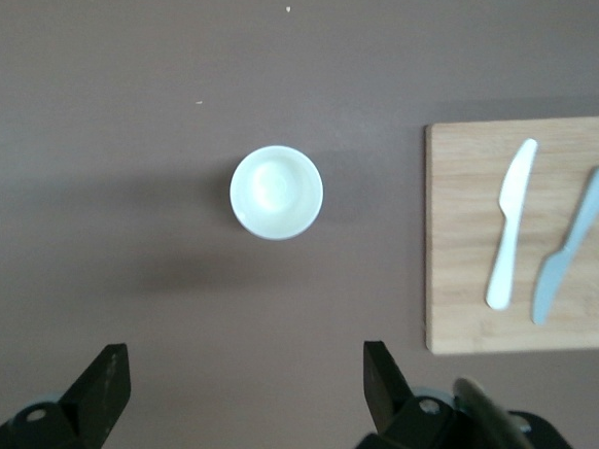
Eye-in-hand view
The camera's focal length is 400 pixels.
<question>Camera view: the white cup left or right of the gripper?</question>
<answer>Should be right.</answer>
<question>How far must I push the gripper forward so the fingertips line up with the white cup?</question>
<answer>About 233 mm.</answer>
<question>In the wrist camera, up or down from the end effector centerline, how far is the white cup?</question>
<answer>The white cup is 52 mm up.</answer>
